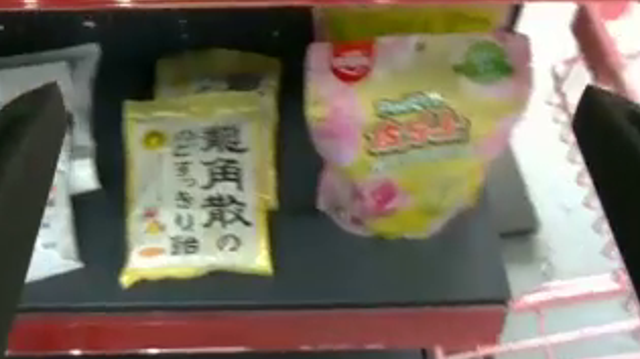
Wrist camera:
Let me know the depth of pixel 576,357. [metres]
=> About 1.099 meters.
For this image, determine the depth of pixel 133,282. [metres]
=> About 0.580 meters.
Is the separation between pixel 224,313 and the camera under 0.9 meters? (yes/no)
=> Yes.
Not the pixel distance, the real one: how far is pixel 133,282 from pixel 66,289 in metres?
=> About 0.059 meters.
Which one is closer up, pixel 66,289 or pixel 539,315?
=> Pixel 66,289.
